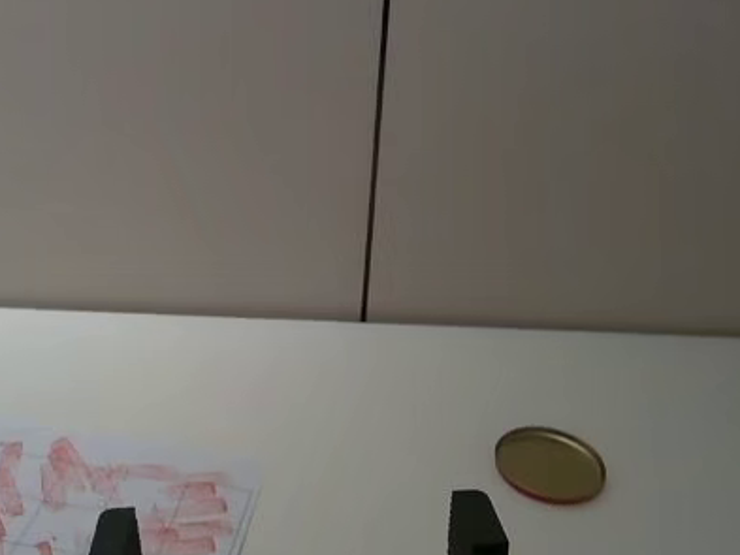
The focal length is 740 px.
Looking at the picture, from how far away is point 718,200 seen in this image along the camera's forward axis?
565mm

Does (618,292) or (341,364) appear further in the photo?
(618,292)

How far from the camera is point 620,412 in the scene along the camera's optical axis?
51.7 centimetres

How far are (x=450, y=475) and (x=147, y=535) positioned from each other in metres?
0.182

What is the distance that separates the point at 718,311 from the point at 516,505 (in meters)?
0.277

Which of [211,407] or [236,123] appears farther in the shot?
[236,123]

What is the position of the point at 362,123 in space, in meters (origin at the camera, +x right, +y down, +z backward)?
(-0.007, -0.106, -0.525)

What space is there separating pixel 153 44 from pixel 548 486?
0.377m

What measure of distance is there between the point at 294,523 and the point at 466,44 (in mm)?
322

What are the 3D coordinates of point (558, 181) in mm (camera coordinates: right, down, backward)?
(131, -67, -552)

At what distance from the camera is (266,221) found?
21.91 inches

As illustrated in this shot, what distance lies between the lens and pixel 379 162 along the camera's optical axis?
0.539 m

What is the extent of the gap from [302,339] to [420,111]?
0.187 m

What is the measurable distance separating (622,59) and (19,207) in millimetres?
438

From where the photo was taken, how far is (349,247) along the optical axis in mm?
570

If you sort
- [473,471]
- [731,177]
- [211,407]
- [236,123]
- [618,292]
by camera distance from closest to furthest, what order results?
[473,471] → [211,407] → [236,123] → [731,177] → [618,292]

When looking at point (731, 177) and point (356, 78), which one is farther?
point (731, 177)

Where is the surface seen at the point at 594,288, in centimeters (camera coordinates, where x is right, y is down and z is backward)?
(17.0, 1.0, -59.6)

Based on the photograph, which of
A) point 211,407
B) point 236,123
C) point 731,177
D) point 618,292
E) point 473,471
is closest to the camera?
point 473,471

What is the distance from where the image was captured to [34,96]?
1.651 feet

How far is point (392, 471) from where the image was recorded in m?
0.446

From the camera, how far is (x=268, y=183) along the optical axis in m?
0.543

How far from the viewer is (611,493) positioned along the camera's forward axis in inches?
17.66
